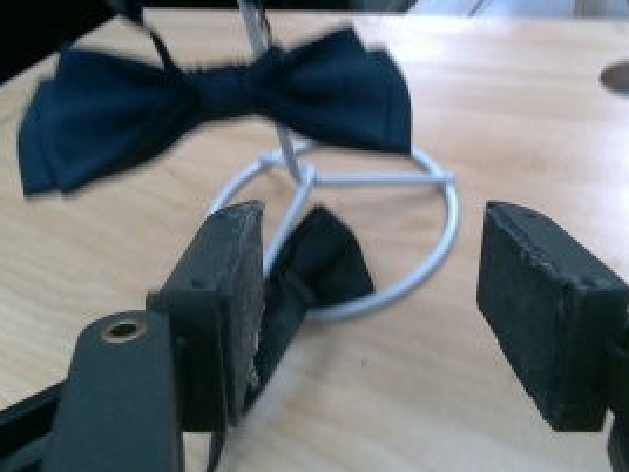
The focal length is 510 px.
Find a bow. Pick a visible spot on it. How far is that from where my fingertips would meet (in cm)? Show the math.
Where the fingertips would meet: pixel (372, 245), depth ≈ 11.2 cm
Bow: pixel (116, 106), depth ≈ 14.1 cm
Forward = object depth - fingertip depth = 14.1 - 11.2 = 2.9 cm
Right of the fingertips ≈ -6.8 cm
Down from the fingertips ≈ -3.7 cm
Total distance = sqrt(forward^2 + right^2 + down^2) = sqrt(2.9^2 + (-6.8)^2 + (-3.7)^2) = 8.3 cm
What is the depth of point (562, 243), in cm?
8.5
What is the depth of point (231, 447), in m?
0.19
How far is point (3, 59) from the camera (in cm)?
97.4
